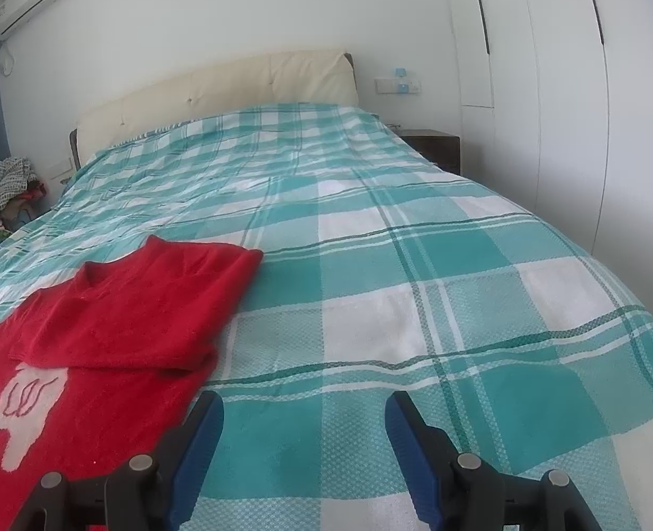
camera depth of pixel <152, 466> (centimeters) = 6.2
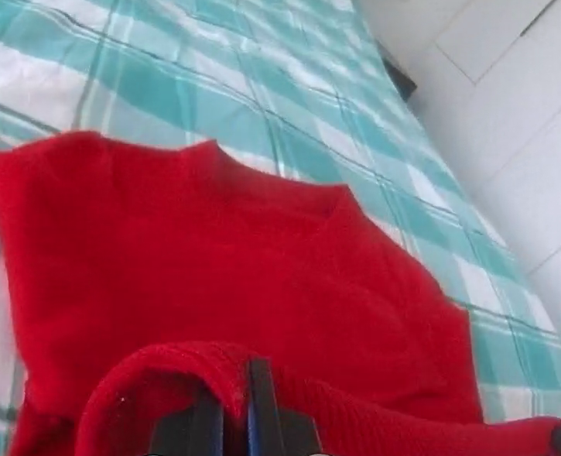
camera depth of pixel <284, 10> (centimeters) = 98.1
